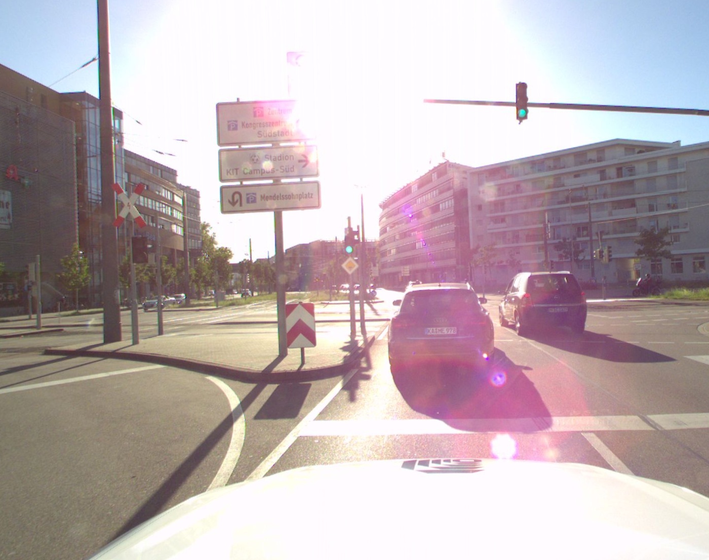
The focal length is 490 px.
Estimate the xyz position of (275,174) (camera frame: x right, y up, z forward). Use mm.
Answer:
(-1459, 2045, 9980)

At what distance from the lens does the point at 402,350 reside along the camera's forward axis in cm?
761

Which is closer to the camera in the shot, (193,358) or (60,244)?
(193,358)

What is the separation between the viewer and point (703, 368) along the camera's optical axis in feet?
22.8

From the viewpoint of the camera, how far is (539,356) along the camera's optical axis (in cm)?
870

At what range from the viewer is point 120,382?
933 cm

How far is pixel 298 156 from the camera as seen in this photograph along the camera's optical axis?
989 cm

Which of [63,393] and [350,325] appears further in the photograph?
[350,325]

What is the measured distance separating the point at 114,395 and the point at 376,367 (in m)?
3.91

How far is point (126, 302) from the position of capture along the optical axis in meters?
65.9

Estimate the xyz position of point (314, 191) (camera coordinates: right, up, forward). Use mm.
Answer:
(-702, 1716, 9793)

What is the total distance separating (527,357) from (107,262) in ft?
42.9

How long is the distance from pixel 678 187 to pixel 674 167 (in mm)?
3853

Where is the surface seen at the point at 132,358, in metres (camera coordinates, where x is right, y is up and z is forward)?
(-5.15, -1.86, 12.90)

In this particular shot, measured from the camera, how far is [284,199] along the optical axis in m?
9.92

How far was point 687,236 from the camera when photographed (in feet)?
200

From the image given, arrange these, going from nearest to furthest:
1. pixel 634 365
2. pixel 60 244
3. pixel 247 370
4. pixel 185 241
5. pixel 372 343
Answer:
pixel 634 365, pixel 247 370, pixel 372 343, pixel 185 241, pixel 60 244

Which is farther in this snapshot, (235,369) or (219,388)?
(235,369)

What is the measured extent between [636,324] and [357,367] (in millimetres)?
8998

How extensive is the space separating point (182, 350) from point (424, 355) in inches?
288

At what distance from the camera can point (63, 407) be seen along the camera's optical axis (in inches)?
295

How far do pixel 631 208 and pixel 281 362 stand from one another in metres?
71.4

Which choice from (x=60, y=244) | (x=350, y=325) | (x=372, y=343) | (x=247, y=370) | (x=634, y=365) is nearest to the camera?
(x=634, y=365)
